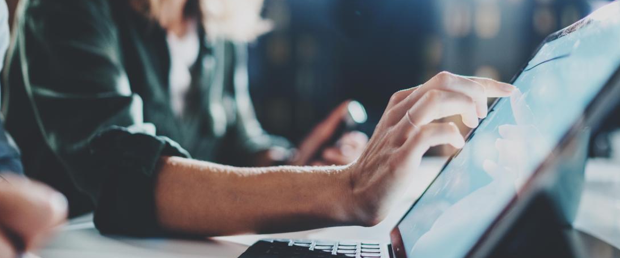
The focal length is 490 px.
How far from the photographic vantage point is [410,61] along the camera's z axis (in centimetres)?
328

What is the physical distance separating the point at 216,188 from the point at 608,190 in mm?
859

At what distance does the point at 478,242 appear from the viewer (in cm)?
37

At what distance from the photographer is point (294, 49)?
326 cm

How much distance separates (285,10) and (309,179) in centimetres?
273

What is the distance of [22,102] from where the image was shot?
96cm

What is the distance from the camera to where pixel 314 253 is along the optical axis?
0.54 metres

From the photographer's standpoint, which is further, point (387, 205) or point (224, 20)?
point (224, 20)

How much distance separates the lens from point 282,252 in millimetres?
547

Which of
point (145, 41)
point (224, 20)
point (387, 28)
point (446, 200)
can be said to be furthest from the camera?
point (387, 28)

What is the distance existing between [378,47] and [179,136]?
2254 mm

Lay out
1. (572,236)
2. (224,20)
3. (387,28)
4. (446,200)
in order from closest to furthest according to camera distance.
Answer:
(446,200) < (572,236) < (224,20) < (387,28)

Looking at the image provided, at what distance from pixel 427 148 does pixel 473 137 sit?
0.09 m

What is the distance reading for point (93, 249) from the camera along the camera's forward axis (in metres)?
0.61

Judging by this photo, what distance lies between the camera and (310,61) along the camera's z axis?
3.26 m

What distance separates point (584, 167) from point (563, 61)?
281 mm

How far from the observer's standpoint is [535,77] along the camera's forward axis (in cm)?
54

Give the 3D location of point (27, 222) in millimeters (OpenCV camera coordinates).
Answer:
(-144, 47, 252)

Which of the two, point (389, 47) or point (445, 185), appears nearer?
point (445, 185)

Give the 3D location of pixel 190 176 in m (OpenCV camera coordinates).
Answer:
(-0.16, 0.06, 0.67)

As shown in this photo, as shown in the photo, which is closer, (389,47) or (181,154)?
(181,154)

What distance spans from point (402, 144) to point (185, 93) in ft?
2.61

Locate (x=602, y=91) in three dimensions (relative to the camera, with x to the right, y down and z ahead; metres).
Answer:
(0.23, -0.03, 0.38)
